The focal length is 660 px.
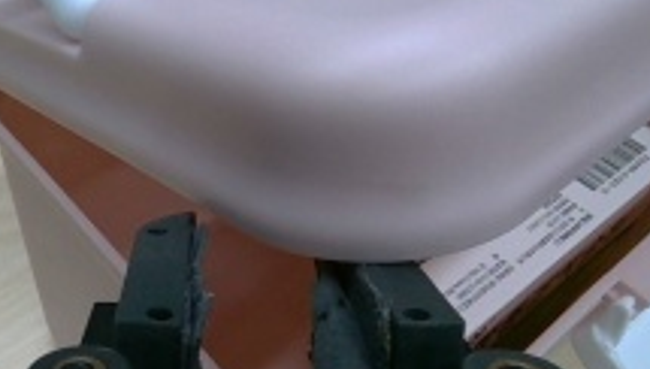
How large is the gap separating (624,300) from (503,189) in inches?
3.29

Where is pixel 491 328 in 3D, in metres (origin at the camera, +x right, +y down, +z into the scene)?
(0.049, 0.044, 0.206)

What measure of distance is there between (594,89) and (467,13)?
0.077 ft

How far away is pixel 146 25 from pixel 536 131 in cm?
6.3

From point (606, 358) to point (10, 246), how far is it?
24.4 centimetres

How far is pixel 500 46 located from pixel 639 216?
0.601ft

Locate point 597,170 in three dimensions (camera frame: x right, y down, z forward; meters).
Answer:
(0.093, -0.004, 0.251)

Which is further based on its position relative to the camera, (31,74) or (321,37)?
(31,74)

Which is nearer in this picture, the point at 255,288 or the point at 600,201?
the point at 600,201

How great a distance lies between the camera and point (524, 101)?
116 mm

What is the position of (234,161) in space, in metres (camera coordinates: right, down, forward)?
(-0.014, -0.003, 0.096)

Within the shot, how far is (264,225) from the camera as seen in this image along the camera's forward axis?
0.096 meters

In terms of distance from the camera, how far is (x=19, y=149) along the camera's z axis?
0.544 feet

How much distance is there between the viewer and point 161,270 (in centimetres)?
8.5

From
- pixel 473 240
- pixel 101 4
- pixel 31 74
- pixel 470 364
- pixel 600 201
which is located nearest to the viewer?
pixel 470 364

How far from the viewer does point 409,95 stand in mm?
107

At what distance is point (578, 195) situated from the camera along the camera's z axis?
24.2 cm

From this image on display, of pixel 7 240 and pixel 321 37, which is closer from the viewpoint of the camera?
pixel 321 37

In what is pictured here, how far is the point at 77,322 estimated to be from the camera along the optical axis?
0.200 meters

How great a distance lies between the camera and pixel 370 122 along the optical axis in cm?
10.6

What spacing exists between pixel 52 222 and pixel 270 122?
102mm

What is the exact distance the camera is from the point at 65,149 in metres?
0.214

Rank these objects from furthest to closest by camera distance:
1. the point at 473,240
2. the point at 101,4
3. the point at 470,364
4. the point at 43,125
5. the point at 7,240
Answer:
the point at 7,240 → the point at 43,125 → the point at 101,4 → the point at 473,240 → the point at 470,364
